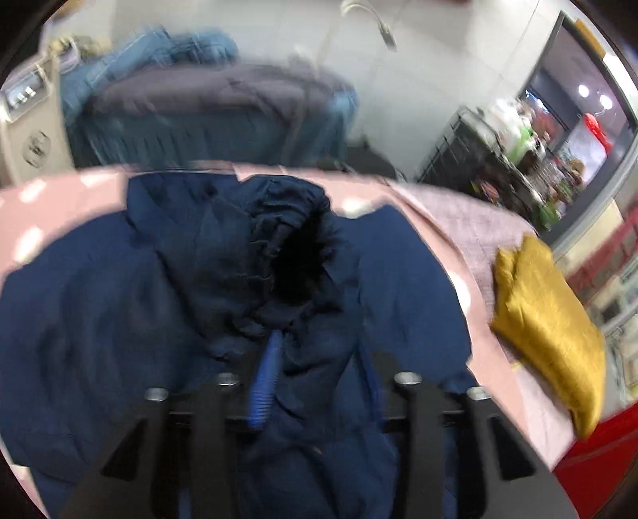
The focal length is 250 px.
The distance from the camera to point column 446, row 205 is 18.1 in.
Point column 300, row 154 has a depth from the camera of 30.7 in.
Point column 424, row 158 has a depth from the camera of 48.0 in.
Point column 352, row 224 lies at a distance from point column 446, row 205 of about 13.2 in.
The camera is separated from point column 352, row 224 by 9.5 in.
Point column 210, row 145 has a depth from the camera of 28.4 in.
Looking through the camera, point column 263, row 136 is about 26.5 in away.
